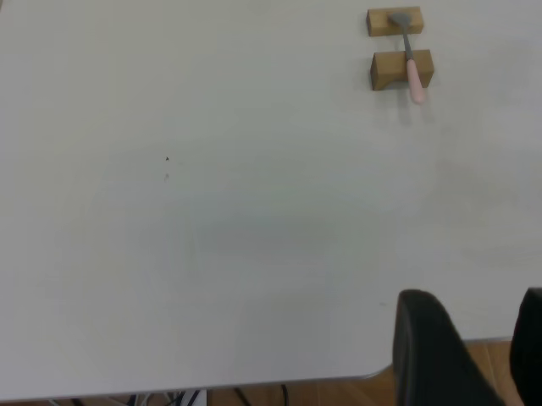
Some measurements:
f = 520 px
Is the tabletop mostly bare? Yes, mostly bare.
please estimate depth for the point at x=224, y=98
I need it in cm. About 59.3 cm.
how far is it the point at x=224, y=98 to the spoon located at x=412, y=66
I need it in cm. About 21.0 cm.
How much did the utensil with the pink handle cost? The photo doesn't show what it cost, so I can't tell.
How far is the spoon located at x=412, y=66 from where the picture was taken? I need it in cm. About 56.1 cm.
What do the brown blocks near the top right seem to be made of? They seem to be made of wood.
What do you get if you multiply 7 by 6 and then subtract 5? You get 37, since 42 minus 5 is 37.
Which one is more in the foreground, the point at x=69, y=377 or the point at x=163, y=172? The point at x=69, y=377.
